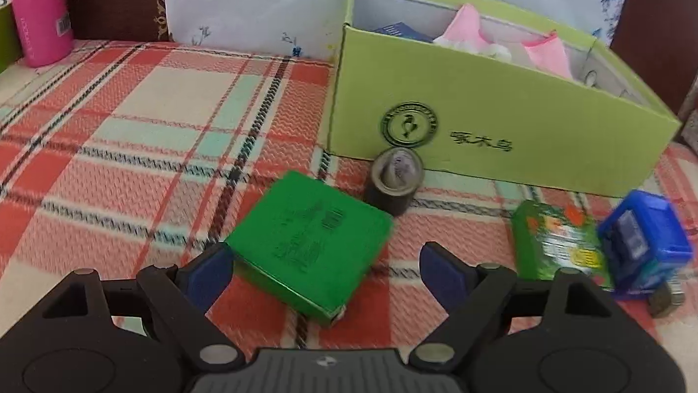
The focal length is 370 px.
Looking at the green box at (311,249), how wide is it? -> 63 millimeters.
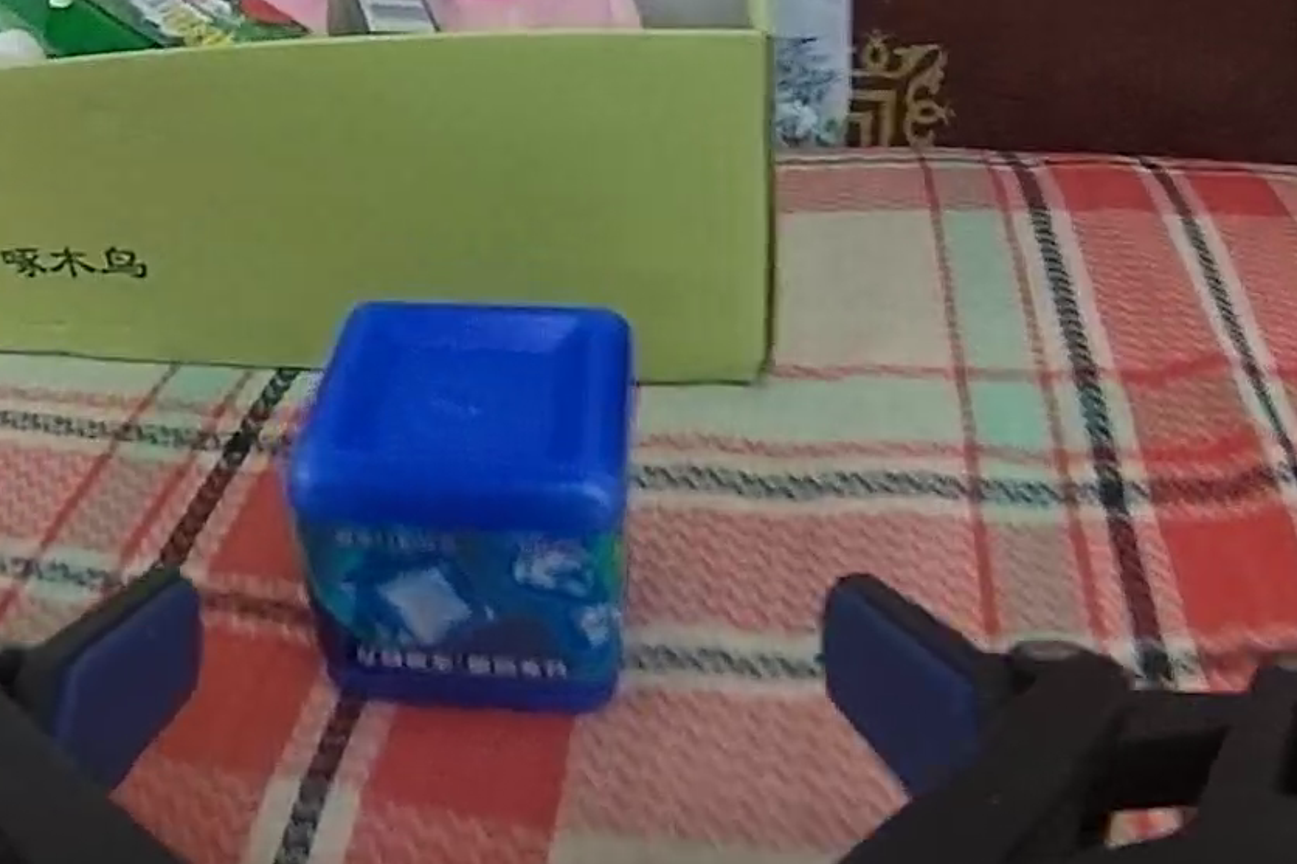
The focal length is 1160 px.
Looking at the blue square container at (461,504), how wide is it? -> 53 millimeters.
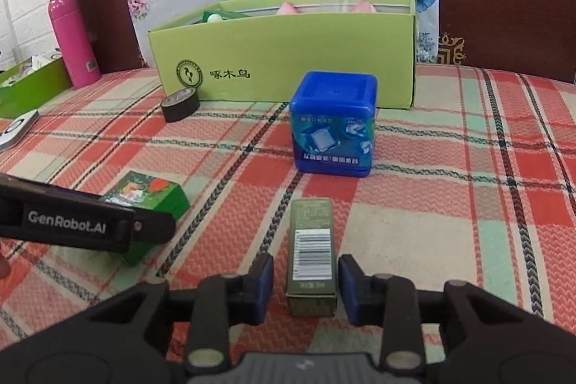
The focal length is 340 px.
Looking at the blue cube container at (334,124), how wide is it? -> 54 millimeters.
